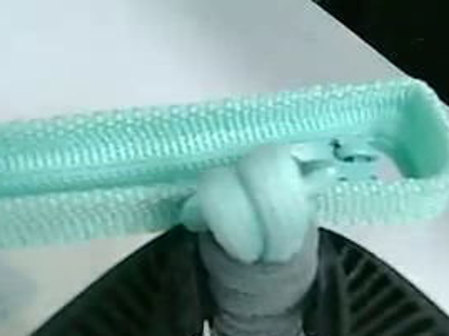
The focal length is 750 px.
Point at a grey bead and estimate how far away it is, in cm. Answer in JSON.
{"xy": [252, 316], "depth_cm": 12.3}
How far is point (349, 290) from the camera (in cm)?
11.6
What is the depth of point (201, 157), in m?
0.128
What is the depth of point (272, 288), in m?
0.121
